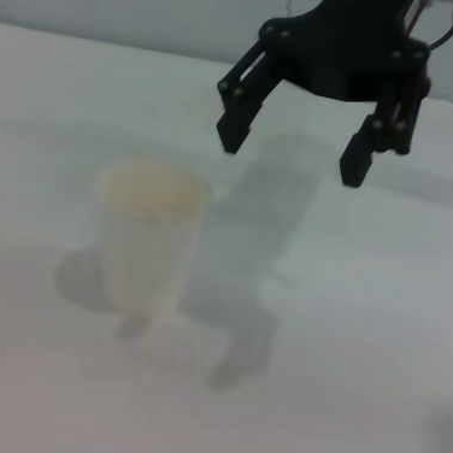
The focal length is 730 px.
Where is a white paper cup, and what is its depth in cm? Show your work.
Position in the image: (154, 205)
Edge pixels: (154, 162), (154, 316)
Apparent span = 316 − 162 = 154 px
Real span ≈ 9.7 cm
Depth = focal length × real span ÷ apparent span = 730 × 9.7 ÷ 154 = 46.0 cm
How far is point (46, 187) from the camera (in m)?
0.58
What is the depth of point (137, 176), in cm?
46.4
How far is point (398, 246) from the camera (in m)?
0.57
